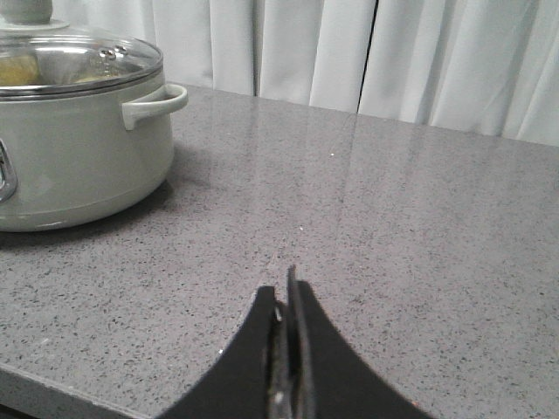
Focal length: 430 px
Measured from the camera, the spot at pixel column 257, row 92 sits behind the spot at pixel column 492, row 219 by 34 cm.
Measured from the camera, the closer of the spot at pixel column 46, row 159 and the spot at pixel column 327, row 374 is the spot at pixel column 327, row 374.
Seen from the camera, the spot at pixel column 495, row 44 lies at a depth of 66 cm.
